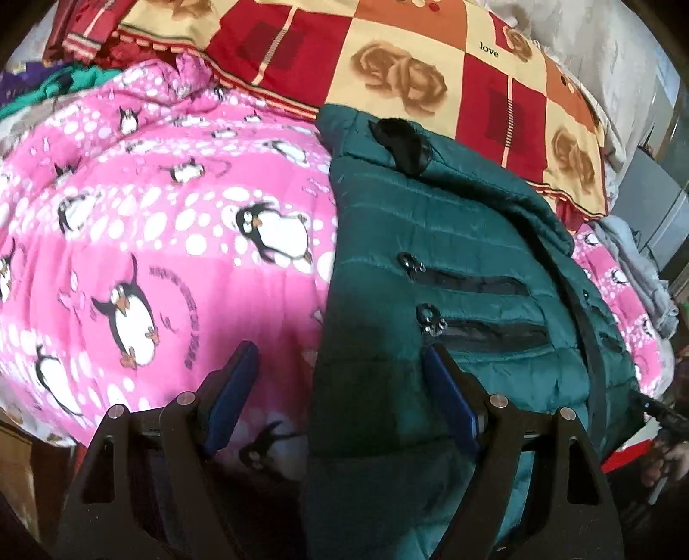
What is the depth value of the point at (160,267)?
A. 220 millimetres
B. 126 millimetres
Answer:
B
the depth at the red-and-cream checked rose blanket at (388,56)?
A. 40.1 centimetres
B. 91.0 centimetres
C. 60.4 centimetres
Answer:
A
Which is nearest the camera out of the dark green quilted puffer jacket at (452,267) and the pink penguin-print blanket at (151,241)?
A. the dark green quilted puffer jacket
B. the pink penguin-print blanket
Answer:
B
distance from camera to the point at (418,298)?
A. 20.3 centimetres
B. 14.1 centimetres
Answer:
B
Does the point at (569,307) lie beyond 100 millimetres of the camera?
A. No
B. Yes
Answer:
B
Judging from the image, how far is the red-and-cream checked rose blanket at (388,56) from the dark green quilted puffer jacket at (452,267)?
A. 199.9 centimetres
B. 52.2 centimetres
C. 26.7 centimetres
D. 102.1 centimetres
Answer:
B
